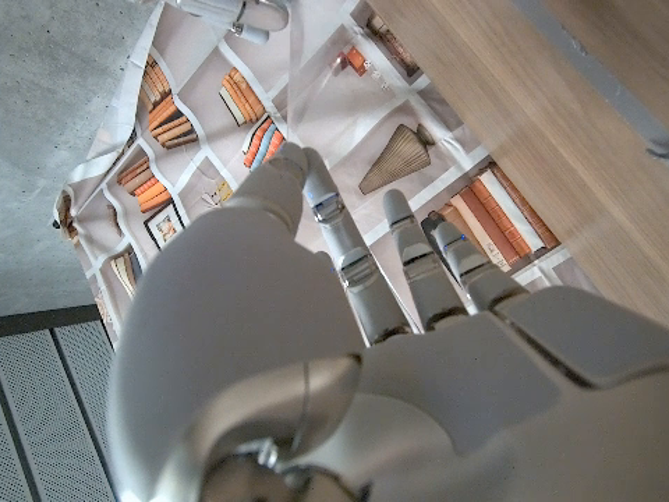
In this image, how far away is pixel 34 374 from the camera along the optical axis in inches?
46.80

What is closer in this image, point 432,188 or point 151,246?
point 432,188

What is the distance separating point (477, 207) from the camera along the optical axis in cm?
46.5

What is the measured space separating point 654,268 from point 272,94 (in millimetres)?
613

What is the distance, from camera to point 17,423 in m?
1.071

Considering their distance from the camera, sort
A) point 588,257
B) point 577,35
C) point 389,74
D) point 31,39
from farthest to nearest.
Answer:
point 31,39 → point 389,74 → point 588,257 → point 577,35

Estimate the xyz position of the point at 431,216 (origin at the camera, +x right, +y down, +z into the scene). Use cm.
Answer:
(15.3, -4.9, 48.8)

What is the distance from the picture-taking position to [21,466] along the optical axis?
1.018 meters

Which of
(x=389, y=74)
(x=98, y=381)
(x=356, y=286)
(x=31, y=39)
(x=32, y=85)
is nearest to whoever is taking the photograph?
(x=356, y=286)

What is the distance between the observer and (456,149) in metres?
0.480

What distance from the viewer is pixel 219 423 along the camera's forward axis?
0.145ft

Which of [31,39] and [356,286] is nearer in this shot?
[356,286]

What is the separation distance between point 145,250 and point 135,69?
37.2cm

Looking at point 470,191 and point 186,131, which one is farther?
point 186,131

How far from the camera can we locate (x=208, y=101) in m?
0.684

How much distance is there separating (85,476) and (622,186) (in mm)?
1635

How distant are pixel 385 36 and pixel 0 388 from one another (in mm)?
1579

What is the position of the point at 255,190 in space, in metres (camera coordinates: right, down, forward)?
(-0.023, -0.017, 0.093)

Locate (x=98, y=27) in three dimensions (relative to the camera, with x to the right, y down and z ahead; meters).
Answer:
(-0.498, -0.433, 0.674)

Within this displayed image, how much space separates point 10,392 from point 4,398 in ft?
0.072

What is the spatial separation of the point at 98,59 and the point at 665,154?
3.173 ft

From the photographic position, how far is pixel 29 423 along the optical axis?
1.097 metres

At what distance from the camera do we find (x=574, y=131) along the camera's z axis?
23.8cm
